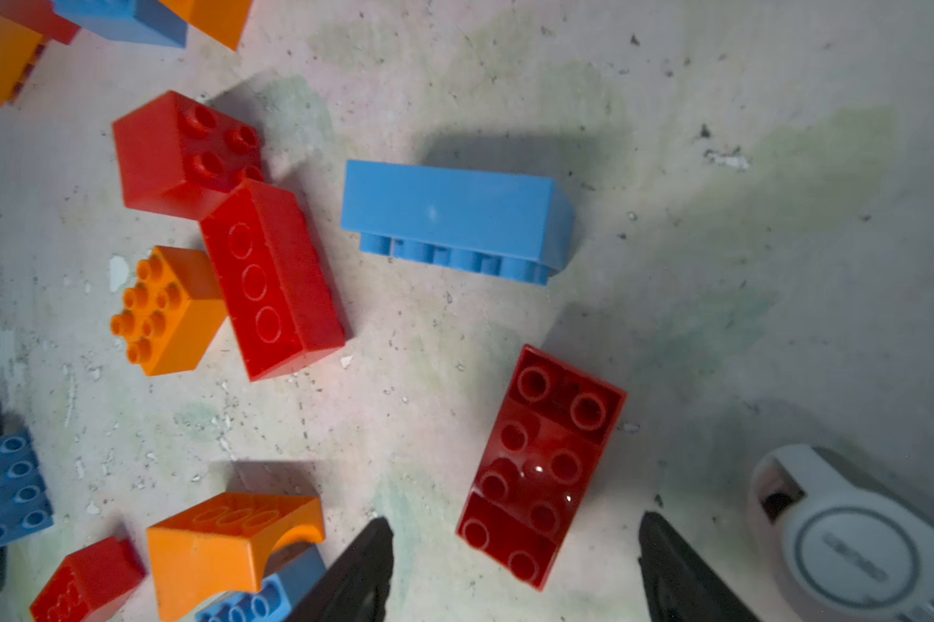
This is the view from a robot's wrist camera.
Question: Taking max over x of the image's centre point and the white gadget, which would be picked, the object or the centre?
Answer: the object

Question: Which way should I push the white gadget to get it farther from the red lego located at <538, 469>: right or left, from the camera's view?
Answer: right

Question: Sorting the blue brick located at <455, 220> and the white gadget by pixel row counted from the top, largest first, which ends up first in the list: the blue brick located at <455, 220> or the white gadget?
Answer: the white gadget

